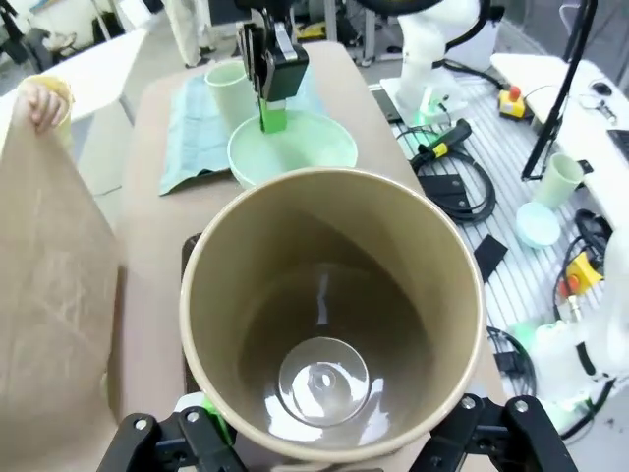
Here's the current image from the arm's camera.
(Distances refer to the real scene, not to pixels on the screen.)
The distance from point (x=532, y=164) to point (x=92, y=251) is 85.9 cm.
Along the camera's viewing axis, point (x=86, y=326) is 41.6 cm out.
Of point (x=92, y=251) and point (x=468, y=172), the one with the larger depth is point (x=468, y=172).
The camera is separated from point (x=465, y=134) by 85.4 cm.
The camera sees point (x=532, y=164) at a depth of 66.9 cm.
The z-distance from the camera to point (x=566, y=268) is 63.0 cm.
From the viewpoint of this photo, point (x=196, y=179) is 68.1 cm away.
